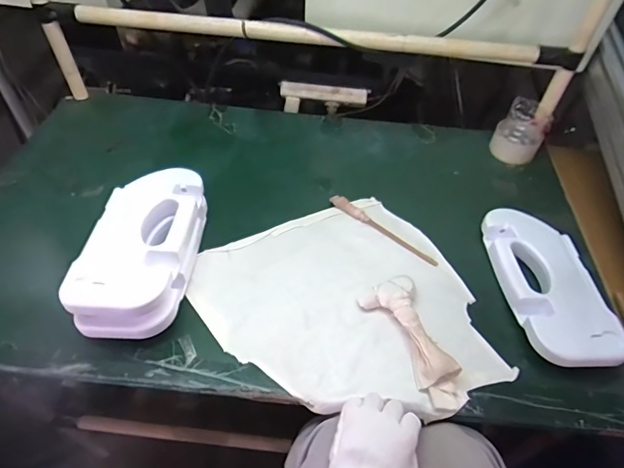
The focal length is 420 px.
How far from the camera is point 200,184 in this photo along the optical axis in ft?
2.090

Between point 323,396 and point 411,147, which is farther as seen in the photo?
point 411,147

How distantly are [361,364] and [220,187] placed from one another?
0.394 m

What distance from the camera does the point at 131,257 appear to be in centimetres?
51.6

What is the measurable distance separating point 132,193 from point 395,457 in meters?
0.484

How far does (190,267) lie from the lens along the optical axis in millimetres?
593

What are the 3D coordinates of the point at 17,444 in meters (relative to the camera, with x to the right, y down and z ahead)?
(-0.769, 0.550, 1.088)

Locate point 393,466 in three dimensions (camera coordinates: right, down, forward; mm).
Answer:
(81, 230, 405)

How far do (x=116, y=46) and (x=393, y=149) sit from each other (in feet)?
3.040

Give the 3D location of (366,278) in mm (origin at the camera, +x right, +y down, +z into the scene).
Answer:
(79, 65, 602)

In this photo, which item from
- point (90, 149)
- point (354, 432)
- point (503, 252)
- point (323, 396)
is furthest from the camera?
point (90, 149)

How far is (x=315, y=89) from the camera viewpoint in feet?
3.060

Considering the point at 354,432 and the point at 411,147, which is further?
the point at 411,147

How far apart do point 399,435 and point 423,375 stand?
0.317ft

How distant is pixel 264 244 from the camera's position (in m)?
0.652

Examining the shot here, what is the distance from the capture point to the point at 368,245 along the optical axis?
65.0 centimetres

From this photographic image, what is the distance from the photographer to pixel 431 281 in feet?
1.993

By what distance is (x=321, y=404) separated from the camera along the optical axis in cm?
48.8

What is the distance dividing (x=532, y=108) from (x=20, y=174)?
3.032 ft

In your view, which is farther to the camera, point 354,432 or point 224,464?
point 224,464

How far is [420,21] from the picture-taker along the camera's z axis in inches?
32.54

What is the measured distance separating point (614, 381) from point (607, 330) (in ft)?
0.212

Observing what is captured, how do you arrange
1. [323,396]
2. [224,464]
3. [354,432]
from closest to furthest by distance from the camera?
[354,432]
[323,396]
[224,464]
